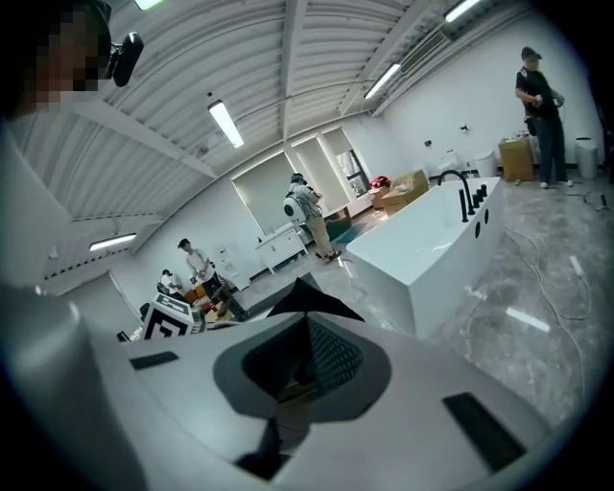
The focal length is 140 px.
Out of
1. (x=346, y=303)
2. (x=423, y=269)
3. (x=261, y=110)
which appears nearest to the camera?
(x=423, y=269)

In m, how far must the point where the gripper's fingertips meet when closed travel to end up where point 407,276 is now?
0.678

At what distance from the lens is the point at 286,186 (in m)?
3.671

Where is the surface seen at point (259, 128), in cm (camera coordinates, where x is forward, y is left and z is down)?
(249.3, 101.1, -238.4)

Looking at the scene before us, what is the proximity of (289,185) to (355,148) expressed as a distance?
2270 mm

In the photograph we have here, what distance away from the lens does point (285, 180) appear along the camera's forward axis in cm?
364.7

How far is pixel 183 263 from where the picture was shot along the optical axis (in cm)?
319.8

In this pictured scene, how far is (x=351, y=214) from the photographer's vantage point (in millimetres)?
4022

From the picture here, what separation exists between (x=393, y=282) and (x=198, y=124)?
2.885m

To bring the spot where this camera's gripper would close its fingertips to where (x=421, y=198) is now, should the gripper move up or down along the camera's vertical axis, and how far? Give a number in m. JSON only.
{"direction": "up", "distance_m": 0.508}

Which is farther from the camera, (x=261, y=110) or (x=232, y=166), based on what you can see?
(x=232, y=166)

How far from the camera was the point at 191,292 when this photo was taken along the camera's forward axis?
119.20 inches

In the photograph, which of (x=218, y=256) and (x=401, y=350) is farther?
(x=218, y=256)

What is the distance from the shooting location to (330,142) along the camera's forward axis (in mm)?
3708

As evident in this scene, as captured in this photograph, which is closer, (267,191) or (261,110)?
(261,110)

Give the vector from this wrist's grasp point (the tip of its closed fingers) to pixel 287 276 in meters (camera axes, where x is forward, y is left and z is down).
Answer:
(2.703, 0.397, 0.657)

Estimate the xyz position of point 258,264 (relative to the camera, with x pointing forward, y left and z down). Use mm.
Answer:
(3697, 1305, 615)

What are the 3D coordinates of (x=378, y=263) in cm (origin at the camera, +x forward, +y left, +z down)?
(79.1, -41.6, 13.0)

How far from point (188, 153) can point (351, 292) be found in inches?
129.18

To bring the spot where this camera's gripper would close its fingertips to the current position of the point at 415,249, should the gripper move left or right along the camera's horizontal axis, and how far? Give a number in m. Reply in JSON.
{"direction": "right", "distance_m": 0.615}

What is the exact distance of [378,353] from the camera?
0.199 feet

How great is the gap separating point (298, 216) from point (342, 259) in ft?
3.279

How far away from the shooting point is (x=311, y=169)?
12.166ft

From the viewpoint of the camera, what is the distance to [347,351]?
0.219 feet

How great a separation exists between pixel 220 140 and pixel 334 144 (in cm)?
306.7

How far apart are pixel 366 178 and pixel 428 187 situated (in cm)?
225.6

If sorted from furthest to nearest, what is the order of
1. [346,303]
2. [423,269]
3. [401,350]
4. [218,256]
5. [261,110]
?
[218,256] → [261,110] → [346,303] → [423,269] → [401,350]
